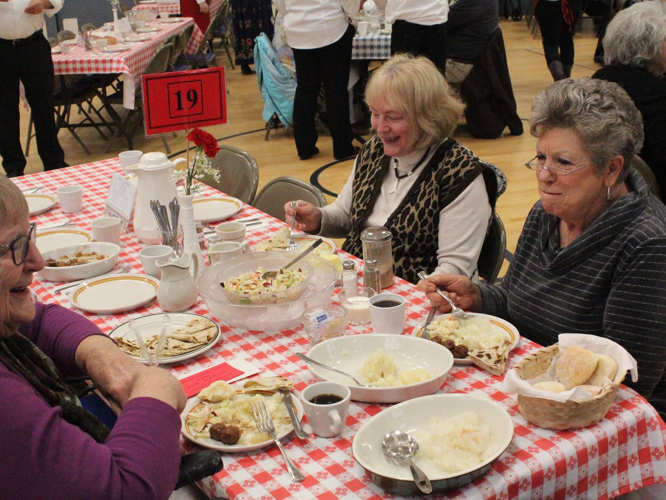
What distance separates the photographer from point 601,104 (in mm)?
1839

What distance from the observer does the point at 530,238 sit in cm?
214

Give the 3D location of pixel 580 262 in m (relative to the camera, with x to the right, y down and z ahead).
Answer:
(0.66, 0.03, 1.90)

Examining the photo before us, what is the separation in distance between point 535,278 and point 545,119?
45 centimetres

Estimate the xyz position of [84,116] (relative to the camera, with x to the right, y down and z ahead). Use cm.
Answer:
(-298, -160, 869)

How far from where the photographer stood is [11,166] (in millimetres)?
6138

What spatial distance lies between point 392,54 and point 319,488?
5.47 metres

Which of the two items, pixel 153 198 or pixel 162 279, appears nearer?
pixel 162 279

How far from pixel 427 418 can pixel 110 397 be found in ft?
2.28

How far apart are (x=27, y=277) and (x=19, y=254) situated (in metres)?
0.09

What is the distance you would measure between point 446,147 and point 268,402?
1.36 m

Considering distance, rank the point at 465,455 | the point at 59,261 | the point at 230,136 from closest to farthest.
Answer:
the point at 465,455, the point at 59,261, the point at 230,136

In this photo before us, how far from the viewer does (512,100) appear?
6910 millimetres

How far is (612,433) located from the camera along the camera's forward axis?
144cm

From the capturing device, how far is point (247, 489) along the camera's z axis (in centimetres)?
134

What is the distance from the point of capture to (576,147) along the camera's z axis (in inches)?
73.5

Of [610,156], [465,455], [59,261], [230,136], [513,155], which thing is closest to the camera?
[465,455]

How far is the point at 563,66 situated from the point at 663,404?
7.92 m

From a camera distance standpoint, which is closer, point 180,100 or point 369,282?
point 369,282

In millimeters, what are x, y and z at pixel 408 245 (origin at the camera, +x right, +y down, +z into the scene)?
(276, -17, 2604)

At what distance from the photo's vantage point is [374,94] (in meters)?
2.64

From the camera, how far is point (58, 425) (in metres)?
1.17

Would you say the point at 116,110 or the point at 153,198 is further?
the point at 116,110
